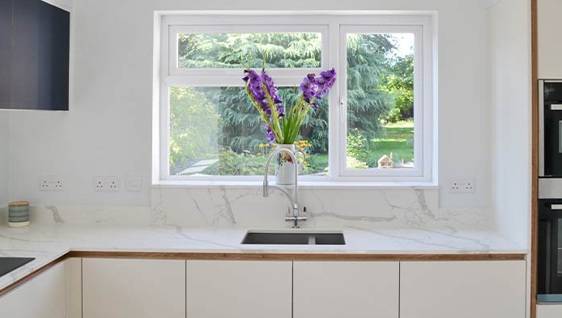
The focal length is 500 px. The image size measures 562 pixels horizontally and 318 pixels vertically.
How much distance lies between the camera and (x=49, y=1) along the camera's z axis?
2743mm

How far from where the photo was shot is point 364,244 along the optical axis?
8.15ft

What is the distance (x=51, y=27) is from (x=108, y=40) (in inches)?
12.1

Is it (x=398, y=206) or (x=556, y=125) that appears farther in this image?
(x=398, y=206)

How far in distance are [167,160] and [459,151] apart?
1746 mm

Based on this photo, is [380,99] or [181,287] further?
[380,99]

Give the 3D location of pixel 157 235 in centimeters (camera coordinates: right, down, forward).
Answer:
(-65, 40, 273)

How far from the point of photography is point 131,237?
2667 mm

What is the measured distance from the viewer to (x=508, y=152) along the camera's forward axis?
8.38ft

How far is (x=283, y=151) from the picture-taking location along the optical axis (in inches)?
112

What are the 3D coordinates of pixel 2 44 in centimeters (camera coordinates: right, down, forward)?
(-125, -52, 233)

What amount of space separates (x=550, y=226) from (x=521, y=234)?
14 cm

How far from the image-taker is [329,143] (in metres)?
3.05

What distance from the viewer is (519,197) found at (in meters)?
2.44

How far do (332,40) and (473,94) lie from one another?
2.92 ft

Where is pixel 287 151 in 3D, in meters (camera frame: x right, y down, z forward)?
(0.04, -0.04, 2.80)

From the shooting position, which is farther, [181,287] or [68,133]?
[68,133]

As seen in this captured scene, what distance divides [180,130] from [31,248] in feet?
3.48

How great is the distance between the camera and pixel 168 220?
9.74 feet

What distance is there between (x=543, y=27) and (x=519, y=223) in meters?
0.97

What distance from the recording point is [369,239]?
103 inches
